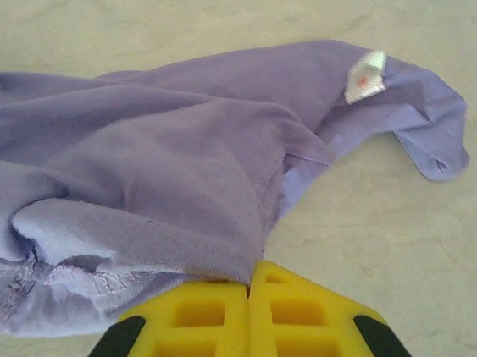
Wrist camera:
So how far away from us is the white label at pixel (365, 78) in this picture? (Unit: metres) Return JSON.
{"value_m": 0.256}

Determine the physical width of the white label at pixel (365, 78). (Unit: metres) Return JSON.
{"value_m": 0.026}

